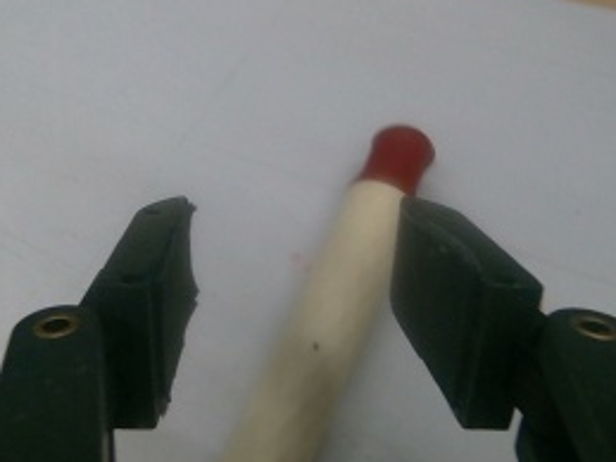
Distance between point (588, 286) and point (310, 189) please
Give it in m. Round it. 0.09 metres
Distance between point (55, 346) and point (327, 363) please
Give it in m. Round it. 0.09 metres
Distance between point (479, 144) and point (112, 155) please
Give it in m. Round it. 0.14 metres
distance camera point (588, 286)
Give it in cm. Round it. 17 centimetres
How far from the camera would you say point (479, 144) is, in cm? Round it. 20 centimetres
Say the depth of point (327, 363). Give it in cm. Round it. 14 centimetres
